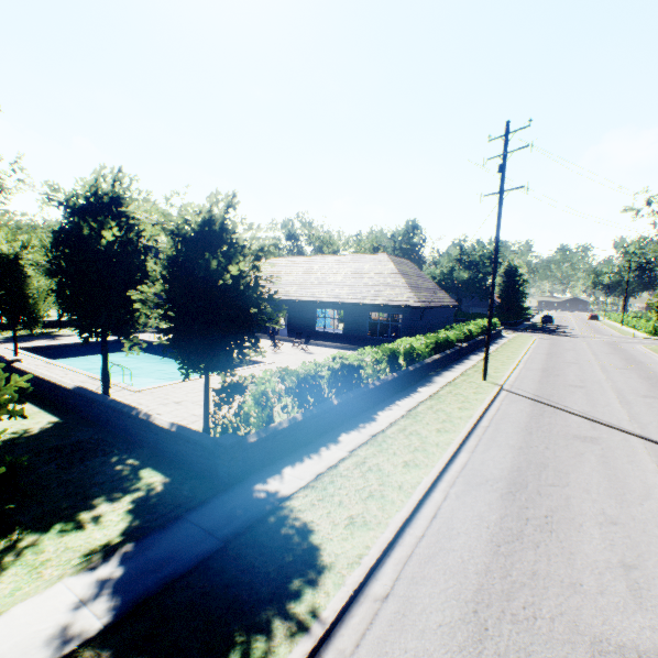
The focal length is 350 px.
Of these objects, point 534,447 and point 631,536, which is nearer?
point 631,536

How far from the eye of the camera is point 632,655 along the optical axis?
409 cm

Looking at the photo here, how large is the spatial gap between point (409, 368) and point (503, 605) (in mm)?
11746

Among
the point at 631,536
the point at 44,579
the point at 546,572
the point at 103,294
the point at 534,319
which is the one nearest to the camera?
the point at 44,579

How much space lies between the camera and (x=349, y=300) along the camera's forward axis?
28.3 m

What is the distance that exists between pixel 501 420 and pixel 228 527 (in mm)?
9776

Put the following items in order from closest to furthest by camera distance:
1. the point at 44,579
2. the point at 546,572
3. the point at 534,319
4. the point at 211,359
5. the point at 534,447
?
the point at 44,579
the point at 546,572
the point at 211,359
the point at 534,447
the point at 534,319

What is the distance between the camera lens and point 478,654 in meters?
4.03

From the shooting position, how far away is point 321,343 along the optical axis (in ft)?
94.3

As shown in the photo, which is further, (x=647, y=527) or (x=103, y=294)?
(x=103, y=294)

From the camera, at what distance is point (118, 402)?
9815 mm

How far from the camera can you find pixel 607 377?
19.6 metres

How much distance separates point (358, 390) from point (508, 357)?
57.1ft

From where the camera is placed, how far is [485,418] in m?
12.2

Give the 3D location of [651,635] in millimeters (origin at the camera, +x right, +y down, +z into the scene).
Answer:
(4025, 3829, 4352)

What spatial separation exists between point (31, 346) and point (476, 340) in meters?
31.8

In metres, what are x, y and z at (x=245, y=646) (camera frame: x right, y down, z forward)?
(-0.94, 3.59, 3.89)

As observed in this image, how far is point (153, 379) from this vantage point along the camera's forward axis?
2394 cm

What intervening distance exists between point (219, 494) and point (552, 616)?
220 inches

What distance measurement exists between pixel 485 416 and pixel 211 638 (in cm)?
1092

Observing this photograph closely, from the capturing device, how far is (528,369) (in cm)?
2140

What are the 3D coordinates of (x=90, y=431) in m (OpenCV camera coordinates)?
(-6.69, 2.91, 9.76)

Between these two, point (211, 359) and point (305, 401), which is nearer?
point (211, 359)
